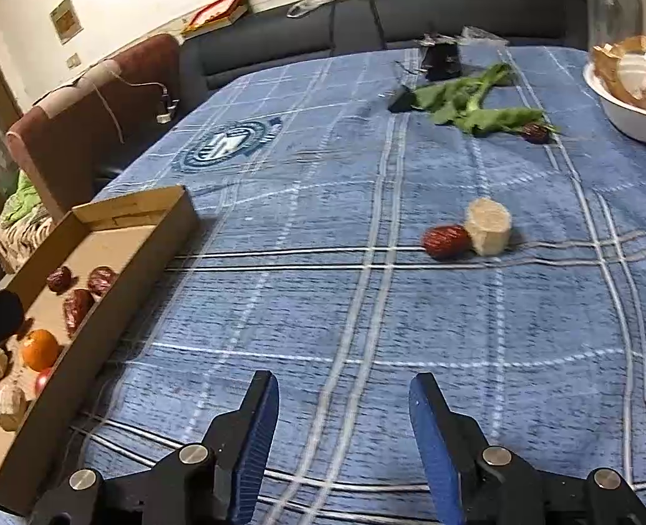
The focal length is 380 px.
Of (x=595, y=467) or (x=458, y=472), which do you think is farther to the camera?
(x=595, y=467)

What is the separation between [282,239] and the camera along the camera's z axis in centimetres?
28.9

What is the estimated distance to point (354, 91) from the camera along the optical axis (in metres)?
0.50

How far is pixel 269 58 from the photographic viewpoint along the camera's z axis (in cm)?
134.2

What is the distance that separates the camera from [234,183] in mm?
377

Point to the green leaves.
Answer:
[472,108]

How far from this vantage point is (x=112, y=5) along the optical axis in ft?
5.22

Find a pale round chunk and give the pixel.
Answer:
[489,226]

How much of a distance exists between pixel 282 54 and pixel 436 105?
3.786 ft

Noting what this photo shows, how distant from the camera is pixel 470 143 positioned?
308 millimetres

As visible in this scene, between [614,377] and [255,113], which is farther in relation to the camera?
[255,113]

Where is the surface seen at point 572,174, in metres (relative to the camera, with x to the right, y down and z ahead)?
(0.200, -0.074, 0.257)

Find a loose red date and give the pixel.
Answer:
[447,242]

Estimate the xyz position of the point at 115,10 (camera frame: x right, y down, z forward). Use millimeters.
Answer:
(-1209, -1463, 1618)

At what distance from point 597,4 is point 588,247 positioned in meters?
0.38

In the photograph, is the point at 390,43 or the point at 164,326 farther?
the point at 390,43

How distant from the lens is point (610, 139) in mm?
269

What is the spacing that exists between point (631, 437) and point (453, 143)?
0.904ft

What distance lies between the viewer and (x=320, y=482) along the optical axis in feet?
0.49
